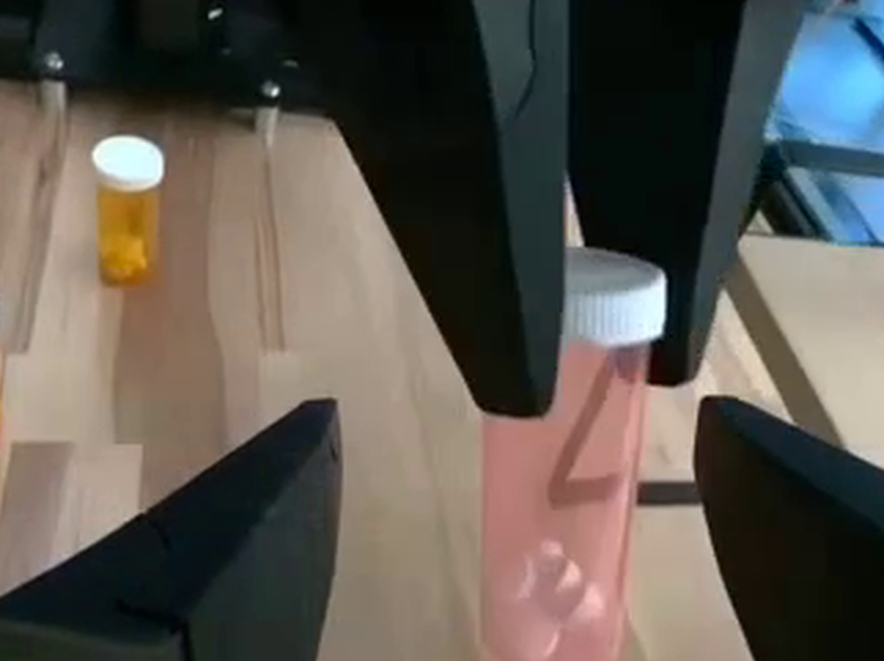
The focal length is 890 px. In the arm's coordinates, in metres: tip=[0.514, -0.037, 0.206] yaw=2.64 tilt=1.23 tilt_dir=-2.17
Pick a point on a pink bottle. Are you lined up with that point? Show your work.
Pink bottle: at (566, 506)
Spot straight below the gripper: (535, 430)
Offset right in the image ≈ 0.011 m
Offset up in the image ≈ 0.003 m
Image right, in the arm's axes = (cos(yaw), sin(yaw)) = (cos(2.64), sin(2.64)) = (-0.877, 0.481)
Image up, in the arm's axes = (-sin(yaw), cos(yaw)) = (-0.481, -0.877)
Move = offset right * image right + offset up * image up = 0.011 * (-0.877, 0.481) + 0.003 * (-0.481, -0.877) = (-0.011, 0.003) m
Goal = tip + move = (0.514, -0.037) + (-0.011, 0.003) = (0.503, -0.034) m
Distance to move = sqrt((-0.011)^2 + 0.003^2) = 0.011 m
Lined up (within 0.02 m)? 0.011 < 0.02, so yes
